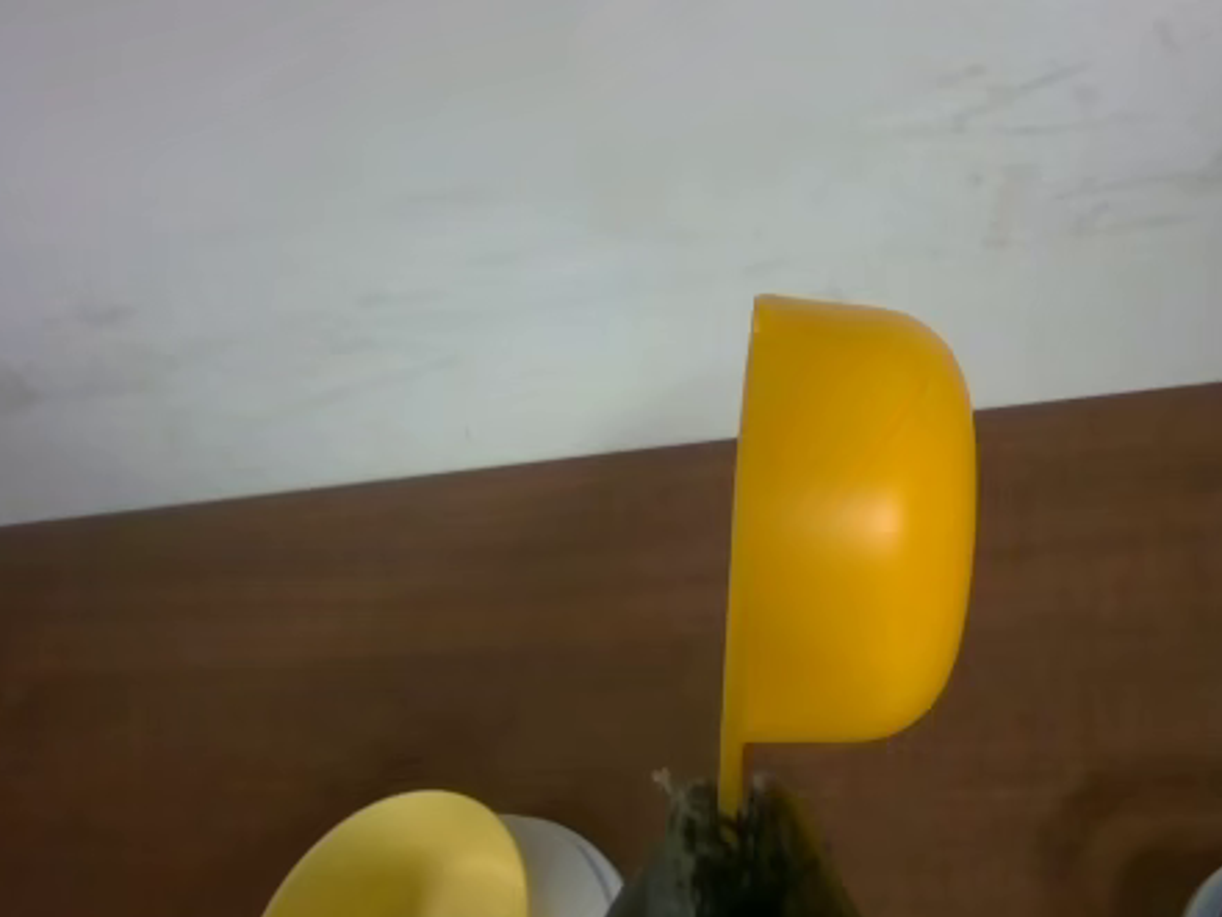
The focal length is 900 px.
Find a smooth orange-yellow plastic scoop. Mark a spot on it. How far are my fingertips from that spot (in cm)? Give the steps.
Where the fingertips would meet: pixel (744, 827), depth: about 9.5 cm
Smooth orange-yellow plastic scoop: pixel (854, 458), depth: about 9.8 cm
Forward = object depth - fingertip depth = 9.8 - 9.5 = 0.3 cm
Right of the fingertips: about 1.2 cm
Down from the fingertips: about -3.9 cm
Distance = sqrt(forward^2 + right^2 + down^2) = sqrt(0.3^2 + 1.2^2 + (-3.9)^2) = 4.1 cm
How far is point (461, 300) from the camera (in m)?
0.528
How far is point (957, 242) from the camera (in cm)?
46.5
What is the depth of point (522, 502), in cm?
60.6
